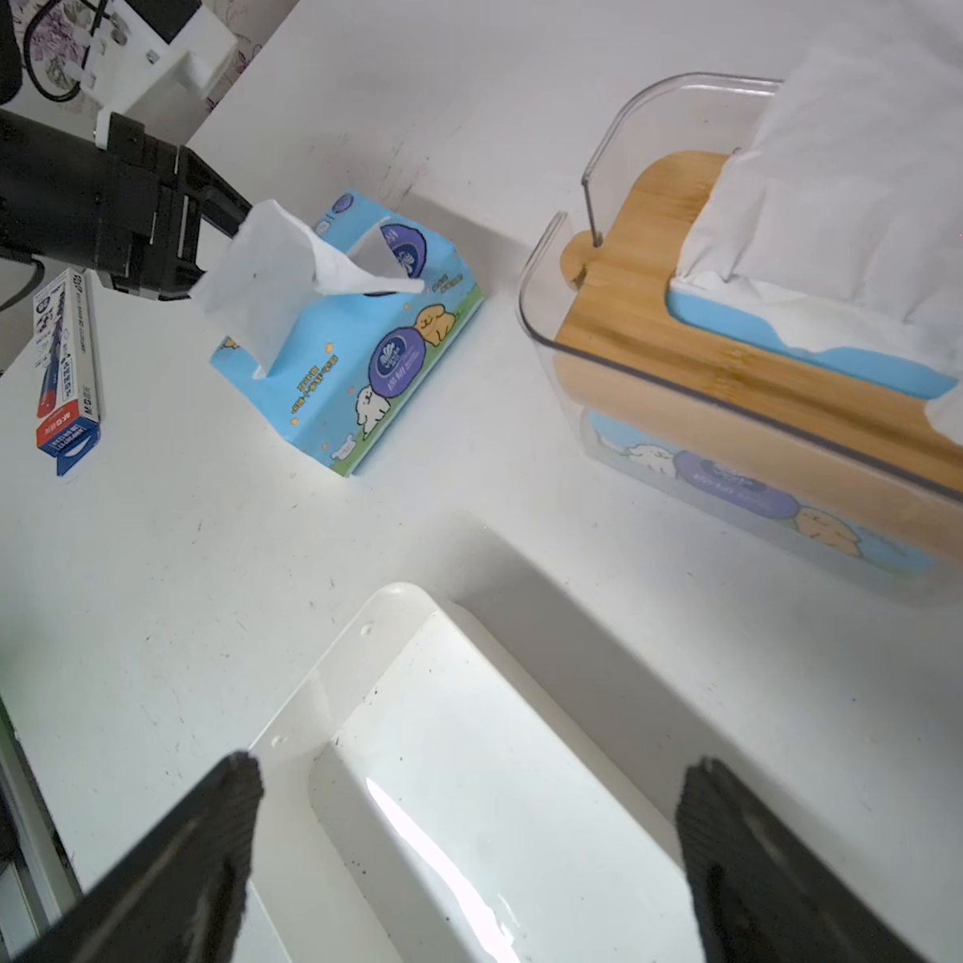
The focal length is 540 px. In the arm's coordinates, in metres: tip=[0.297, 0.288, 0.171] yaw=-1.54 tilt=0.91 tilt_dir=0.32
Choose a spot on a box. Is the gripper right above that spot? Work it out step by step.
Box: at (365, 346)
Where the gripper would land: (590, 750)
Offset right in the image ≈ -0.092 m
Offset up in the image ≈ 0.182 m
Image right, in the arm's axes = (cos(yaw), sin(yaw)) = (cos(-1.54), sin(-1.54)) = (0.031, -1.000)
Image up, in the arm's axes = (-sin(yaw), cos(yaw)) = (1.000, 0.031)
Move = offset right × image right + offset up × image up = -0.092 × (0.031, -1.000) + 0.182 × (1.000, 0.031) = (0.179, 0.098) m
Goal = tip + move = (0.297, 0.288) + (0.179, 0.098) = (0.476, 0.386) m
Distance to move = √(0.179² + 0.098²) = 0.204 m
Lined up (within 0.02 m)? 0.204 ≥ 0.02, so no
